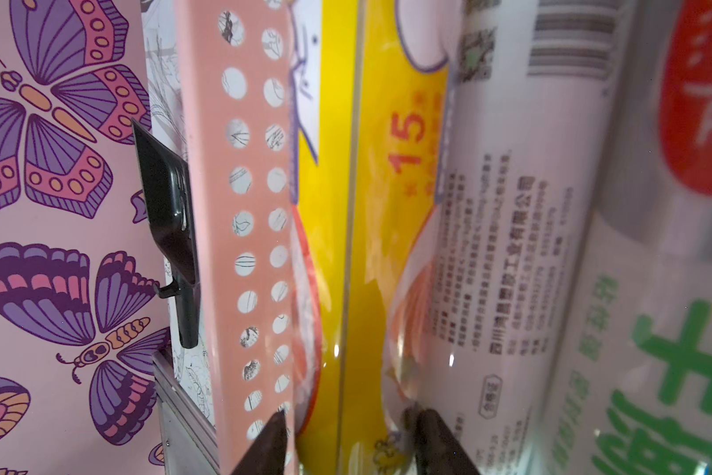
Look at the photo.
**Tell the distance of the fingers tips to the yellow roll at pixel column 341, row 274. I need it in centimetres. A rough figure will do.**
approximately 6 cm

